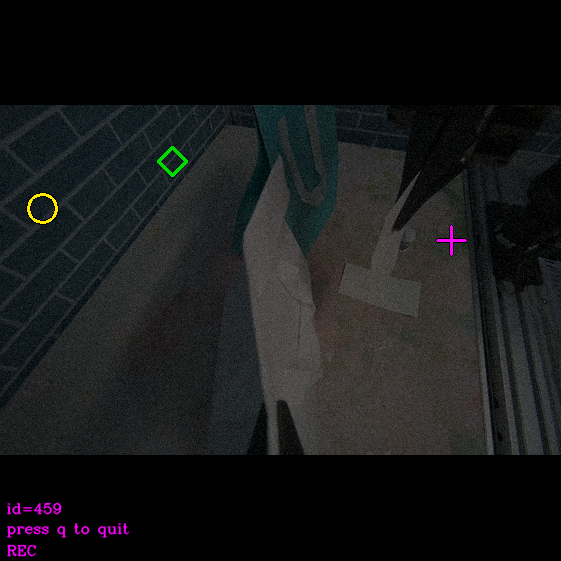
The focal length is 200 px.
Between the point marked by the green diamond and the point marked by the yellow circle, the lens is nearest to the point marked by the yellow circle.
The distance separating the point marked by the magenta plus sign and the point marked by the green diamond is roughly 68 cm.
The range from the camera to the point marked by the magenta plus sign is 41 cm.
